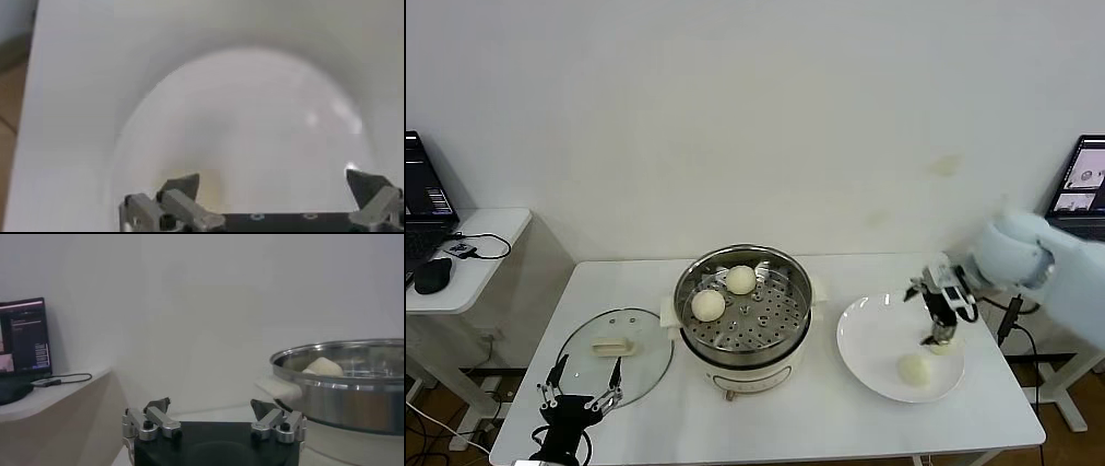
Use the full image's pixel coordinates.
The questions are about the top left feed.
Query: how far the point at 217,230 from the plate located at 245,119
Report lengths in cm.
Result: 27.9
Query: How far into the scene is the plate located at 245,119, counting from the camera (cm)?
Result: 42.4
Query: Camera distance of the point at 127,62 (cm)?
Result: 41.0
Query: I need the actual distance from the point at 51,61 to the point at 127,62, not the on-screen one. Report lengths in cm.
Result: 7.4
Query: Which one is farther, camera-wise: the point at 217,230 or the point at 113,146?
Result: point at 113,146
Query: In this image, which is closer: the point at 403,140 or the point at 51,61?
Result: point at 51,61
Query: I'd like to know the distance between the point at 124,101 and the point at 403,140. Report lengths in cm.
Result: 36.3
